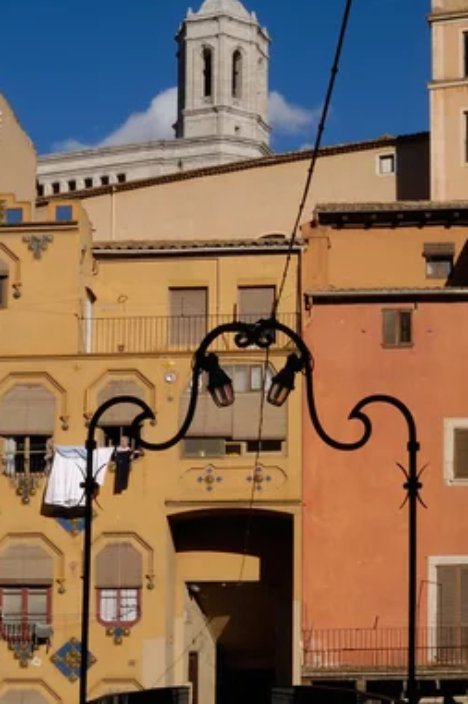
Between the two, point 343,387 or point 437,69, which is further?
point 437,69

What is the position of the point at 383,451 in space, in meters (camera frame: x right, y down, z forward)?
(4.09, 2.72, 41.26)

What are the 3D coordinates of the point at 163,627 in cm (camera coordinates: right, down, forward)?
(-189, 740, 4053)

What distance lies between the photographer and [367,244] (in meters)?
45.7

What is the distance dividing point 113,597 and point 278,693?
32.6ft

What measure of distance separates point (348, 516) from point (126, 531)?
6.03 metres

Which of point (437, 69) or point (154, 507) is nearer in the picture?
point (154, 507)

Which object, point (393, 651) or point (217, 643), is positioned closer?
point (393, 651)

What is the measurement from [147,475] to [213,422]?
2.32 metres

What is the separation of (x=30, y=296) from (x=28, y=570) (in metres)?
7.82

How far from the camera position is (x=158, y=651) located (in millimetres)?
40347

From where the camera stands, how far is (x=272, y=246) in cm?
4432

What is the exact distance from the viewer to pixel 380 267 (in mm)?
45499

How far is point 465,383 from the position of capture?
137ft

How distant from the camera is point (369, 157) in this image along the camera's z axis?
53818mm

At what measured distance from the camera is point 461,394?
41.6 metres

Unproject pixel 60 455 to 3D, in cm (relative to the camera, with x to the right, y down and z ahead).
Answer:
(-472, 281, 4116)

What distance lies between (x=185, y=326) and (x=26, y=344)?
193 inches

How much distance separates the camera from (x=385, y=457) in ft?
135

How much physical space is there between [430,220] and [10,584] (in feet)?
54.1

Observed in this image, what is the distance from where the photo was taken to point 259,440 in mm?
40866
